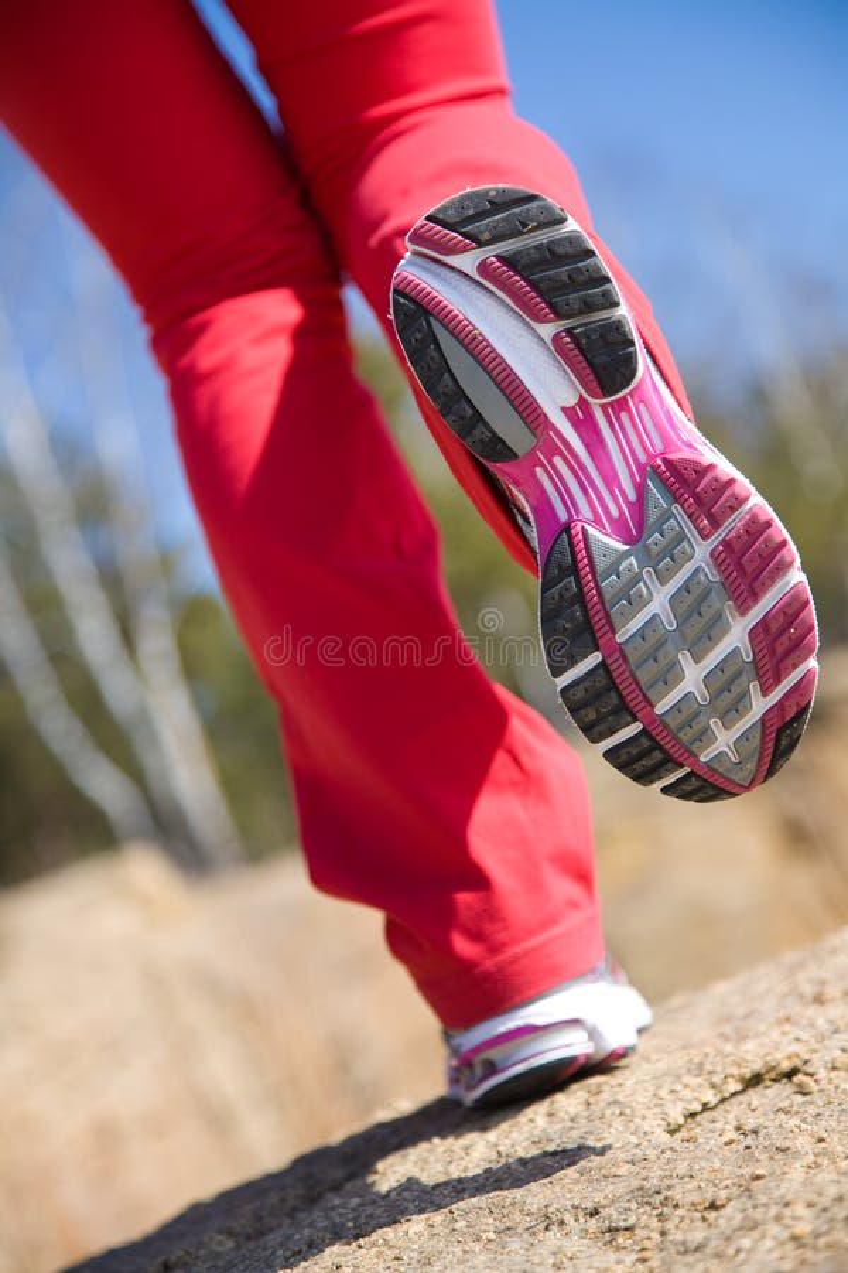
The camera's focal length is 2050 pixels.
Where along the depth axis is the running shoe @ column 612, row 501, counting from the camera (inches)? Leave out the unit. 31.3
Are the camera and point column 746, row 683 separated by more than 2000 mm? no
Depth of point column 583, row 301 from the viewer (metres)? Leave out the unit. 0.794
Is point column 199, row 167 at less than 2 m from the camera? yes
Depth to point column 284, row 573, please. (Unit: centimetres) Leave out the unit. 89.1
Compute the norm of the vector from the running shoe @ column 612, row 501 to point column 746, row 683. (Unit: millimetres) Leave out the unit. 88
